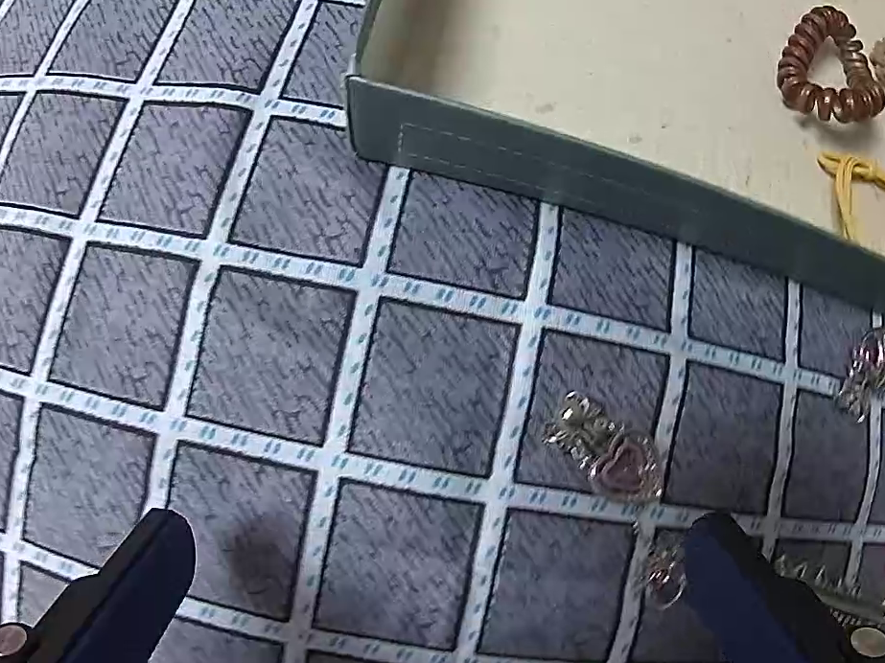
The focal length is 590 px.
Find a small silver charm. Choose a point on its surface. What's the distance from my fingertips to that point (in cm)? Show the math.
Where the fingertips would meet: at (437, 499), depth ≈ 13.1 cm
Small silver charm: at (620, 461), depth ≈ 14.0 cm
Forward = object depth − fingertip depth = 14.0 − 13.1 = 0.9 cm
Right of the fingertips ≈ 4.5 cm
Down from the fingertips ≈ -0.6 cm
Total distance = √(forward² + right² + down²) = √(0.9² + 4.5² + (-0.6)²) = 4.6 cm
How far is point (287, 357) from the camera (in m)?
0.14
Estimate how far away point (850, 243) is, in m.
0.12
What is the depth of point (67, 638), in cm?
6.3
